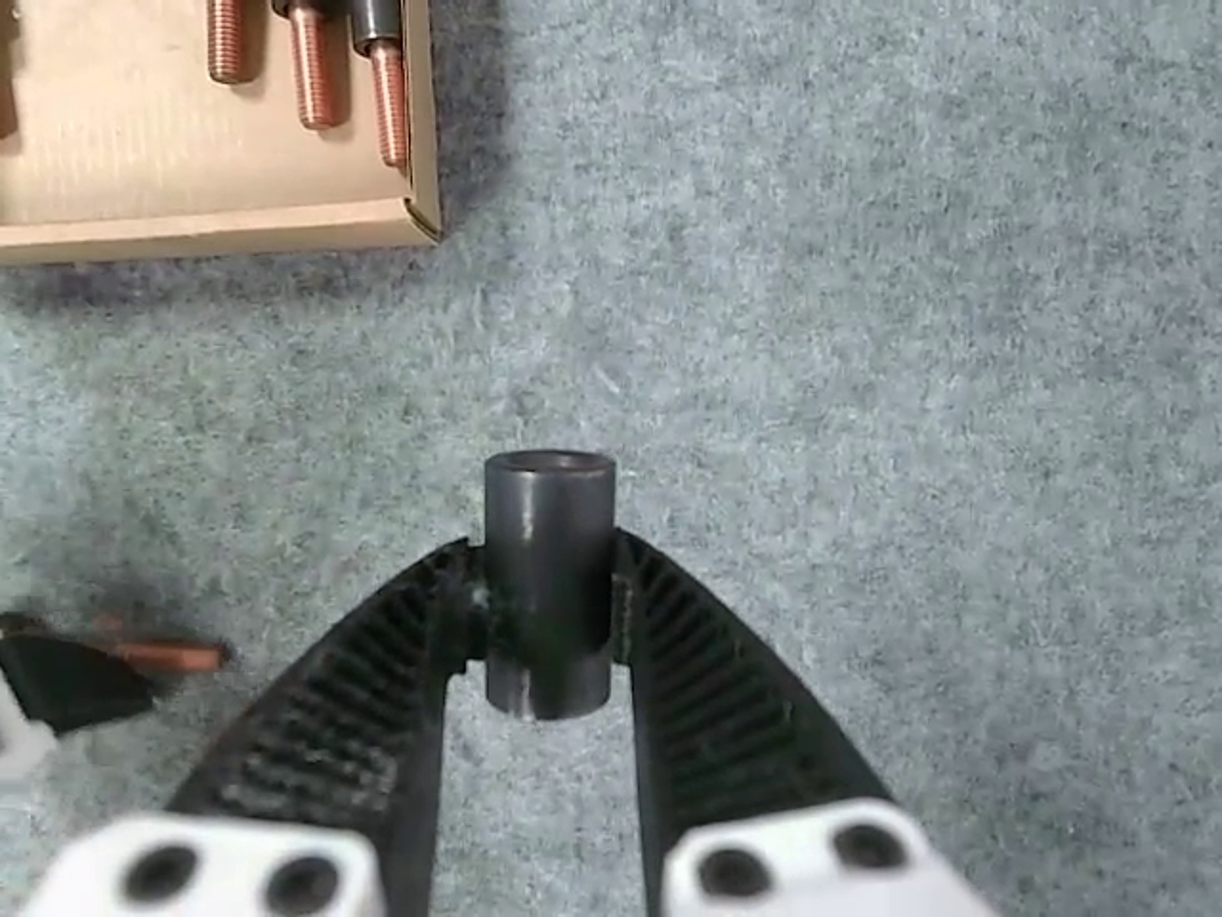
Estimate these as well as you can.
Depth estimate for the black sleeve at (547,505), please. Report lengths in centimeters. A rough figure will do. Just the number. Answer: 12
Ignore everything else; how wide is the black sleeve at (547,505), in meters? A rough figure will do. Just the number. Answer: 0.02
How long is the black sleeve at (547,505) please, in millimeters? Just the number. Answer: 39
